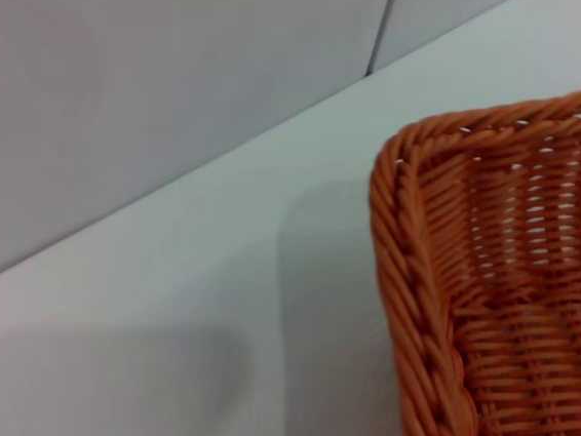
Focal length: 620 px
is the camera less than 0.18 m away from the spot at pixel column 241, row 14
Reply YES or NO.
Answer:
NO.
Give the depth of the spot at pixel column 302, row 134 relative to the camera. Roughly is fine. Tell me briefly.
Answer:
The depth is 0.32 m.
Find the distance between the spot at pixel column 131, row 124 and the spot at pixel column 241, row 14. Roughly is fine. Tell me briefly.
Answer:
That's roughly 0.06 m.
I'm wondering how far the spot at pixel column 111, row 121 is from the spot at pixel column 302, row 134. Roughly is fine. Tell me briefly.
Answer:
Just about 0.12 m.
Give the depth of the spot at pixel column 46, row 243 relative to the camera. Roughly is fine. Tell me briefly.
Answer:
I'd estimate 0.27 m.
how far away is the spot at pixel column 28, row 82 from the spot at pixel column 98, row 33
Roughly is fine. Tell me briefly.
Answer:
Roughly 0.03 m in a straight line.
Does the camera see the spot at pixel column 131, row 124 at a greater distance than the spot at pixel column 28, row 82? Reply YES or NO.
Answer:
YES.
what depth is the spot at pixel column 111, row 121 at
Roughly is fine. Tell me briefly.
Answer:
I'd say 0.23 m.
